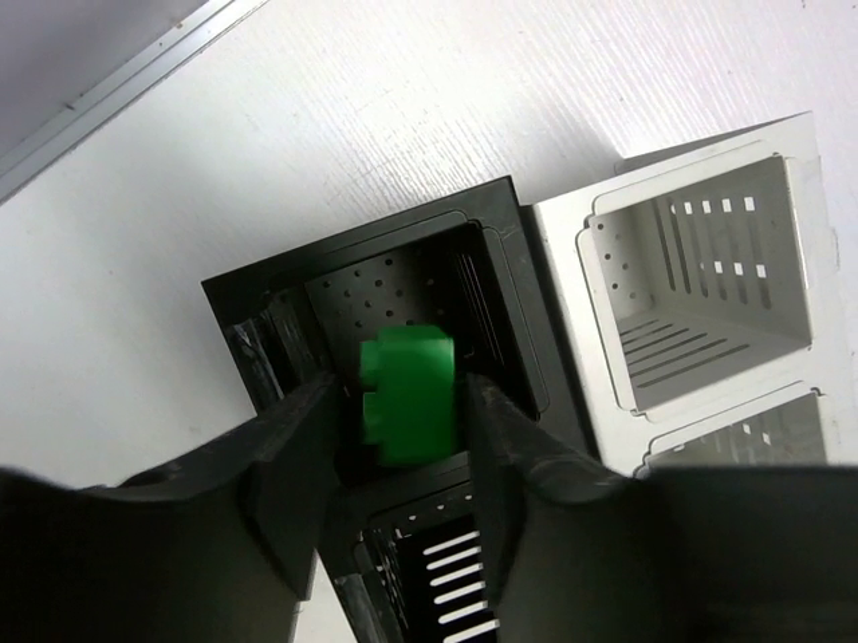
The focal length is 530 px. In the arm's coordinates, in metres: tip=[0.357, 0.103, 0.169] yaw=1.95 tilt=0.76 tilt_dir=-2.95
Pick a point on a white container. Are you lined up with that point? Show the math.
White container: pixel (692, 261)
Where the gripper would land if lowered vertically: (400, 385)
Error right in the picture ≈ 0.154 m
Error up in the picture ≈ 0.032 m
Picture right, in the arm's axes = (cos(yaw), sin(yaw)) = (cos(1.95), sin(1.95)) = (-0.370, 0.929)
Picture up, in the arm's axes = (-sin(yaw), cos(yaw)) = (-0.929, -0.370)
Move = error right × picture right + error up × picture up = 0.154 × (-0.370, 0.929) + 0.032 × (-0.929, -0.370) = (-0.087, 0.131) m
New position = tip + move = (0.357, 0.103) + (-0.087, 0.131) = (0.270, 0.234) m
Length of the move = √((-0.087)² + 0.131²) = 0.157 m
Lined up (within 0.02 m)? 0.157 ≥ 0.02, so no
